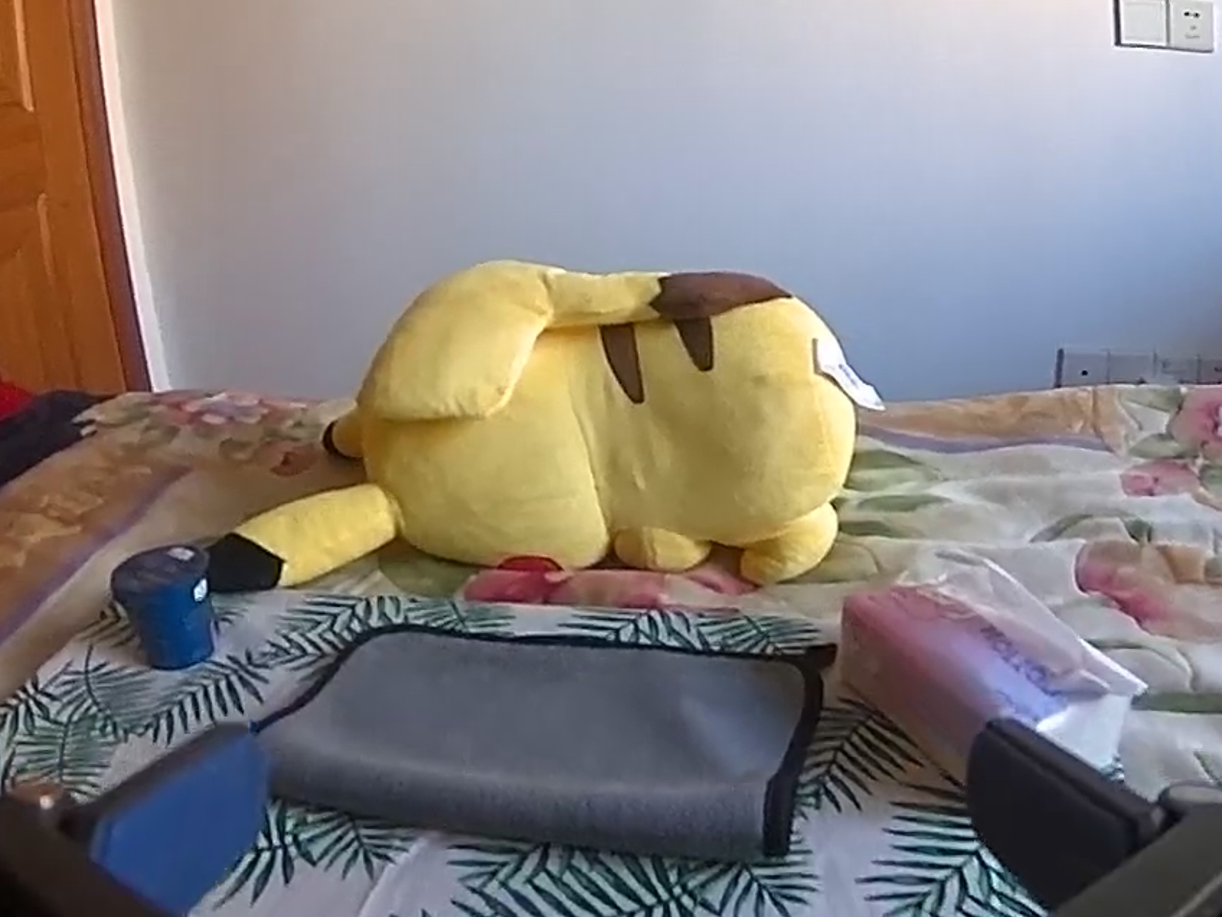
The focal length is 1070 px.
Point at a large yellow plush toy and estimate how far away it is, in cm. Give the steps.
Location: (564, 415)
Opposite edges: (540, 265), (544, 556)
Span in pixels = sqrt((544 - 540)^2 + (556 - 265)^2) = 291 px
Physical span ≈ 21.6 cm
Distance from the camera = focal length * physical span / span in pixels = 1070 * 21.6 / 291 = 79.4 cm
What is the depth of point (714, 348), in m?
0.755
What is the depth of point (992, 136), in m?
1.552
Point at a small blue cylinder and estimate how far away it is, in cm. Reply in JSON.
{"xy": [164, 584], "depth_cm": 62.8}
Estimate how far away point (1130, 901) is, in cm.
7.0
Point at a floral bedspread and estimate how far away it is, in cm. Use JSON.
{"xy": [1221, 532], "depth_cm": 75.2}
